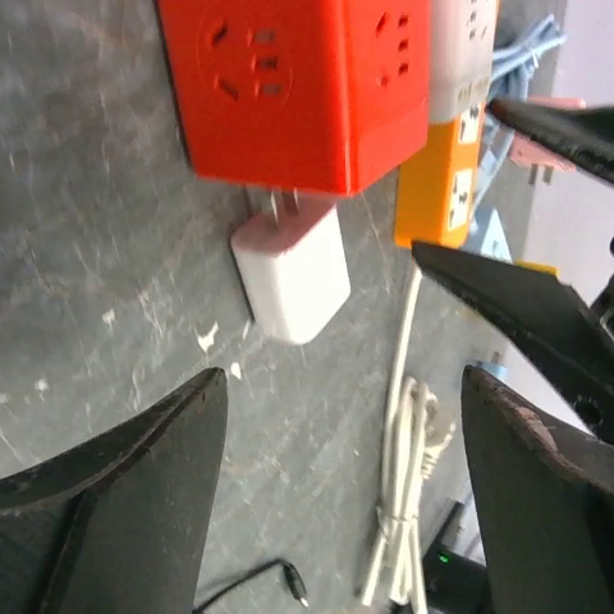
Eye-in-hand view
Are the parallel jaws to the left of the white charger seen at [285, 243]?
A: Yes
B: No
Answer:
B
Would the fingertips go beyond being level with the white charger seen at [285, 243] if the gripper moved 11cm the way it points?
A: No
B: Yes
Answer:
B
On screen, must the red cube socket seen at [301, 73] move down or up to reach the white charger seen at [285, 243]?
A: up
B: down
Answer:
B
